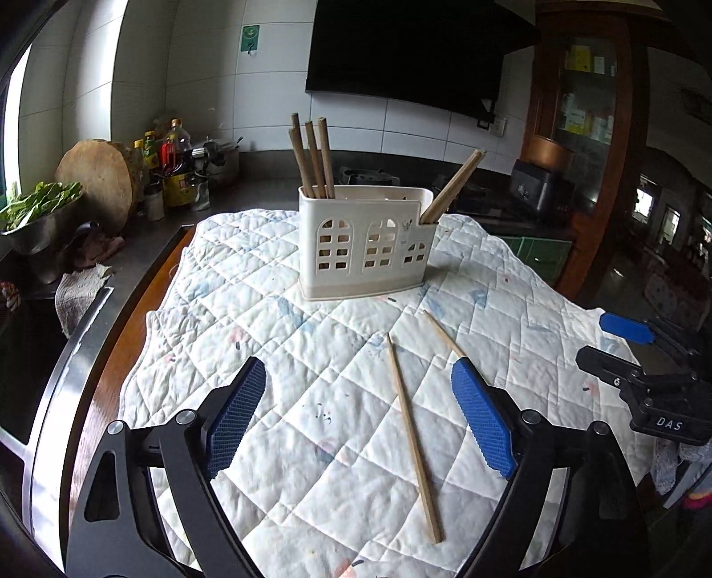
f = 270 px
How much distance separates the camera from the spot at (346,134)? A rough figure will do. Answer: 1062 mm
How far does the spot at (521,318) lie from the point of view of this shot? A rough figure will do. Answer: 385 mm
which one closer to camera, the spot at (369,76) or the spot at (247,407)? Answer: The spot at (247,407)
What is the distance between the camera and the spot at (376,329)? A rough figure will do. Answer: 337 mm
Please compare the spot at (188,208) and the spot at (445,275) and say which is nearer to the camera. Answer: The spot at (445,275)
